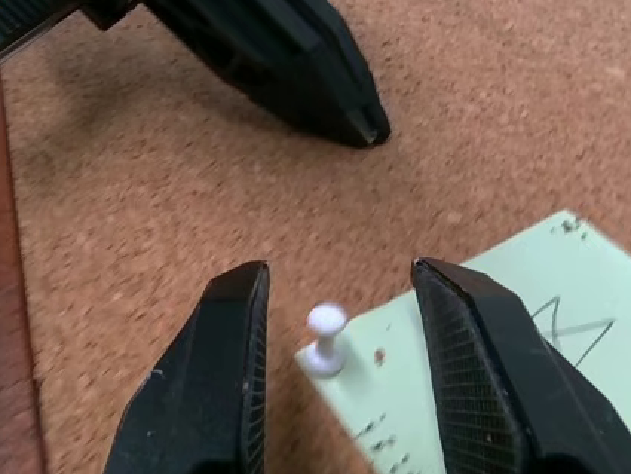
Length of the straight line joining the spot at [437, 418] and the spot at [270, 437] in mm? Return JSON.
=> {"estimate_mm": 29}
Give the pixel coordinates of a white pushpin. Return JSON.
=> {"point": [325, 338]}
